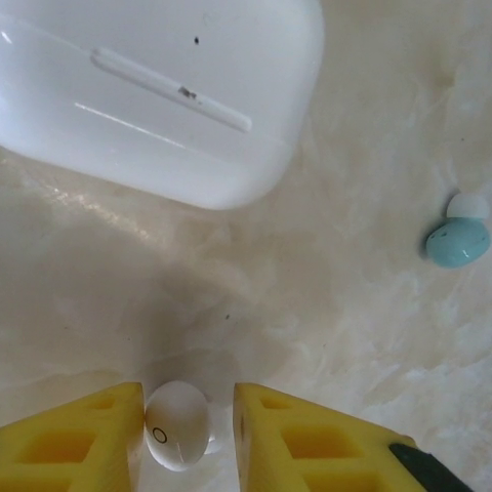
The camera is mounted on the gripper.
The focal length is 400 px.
Sweeping your eyes across the image from left to right, which do you reach first, the white earbud at pixel x=176, y=439 or the pale teal earbud at pixel x=459, y=241? Answer: The white earbud
If this photo were rotated 90 degrees counterclockwise, would the white earbud at pixel x=176, y=439 end up above or below the pale teal earbud at pixel x=459, y=241? Answer: Below
